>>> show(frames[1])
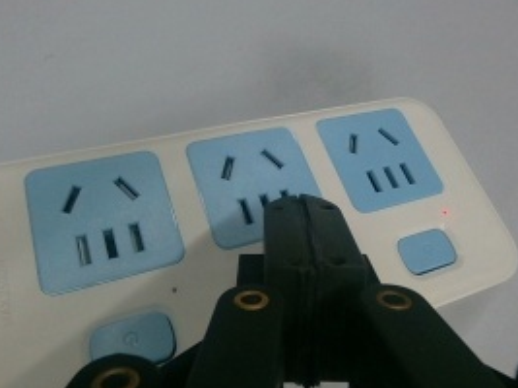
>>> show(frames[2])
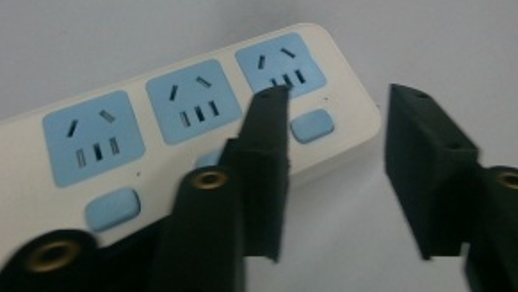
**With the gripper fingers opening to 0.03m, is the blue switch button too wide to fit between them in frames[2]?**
no

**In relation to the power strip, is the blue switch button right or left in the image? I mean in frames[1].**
right

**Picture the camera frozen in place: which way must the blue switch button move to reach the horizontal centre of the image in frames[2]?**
right

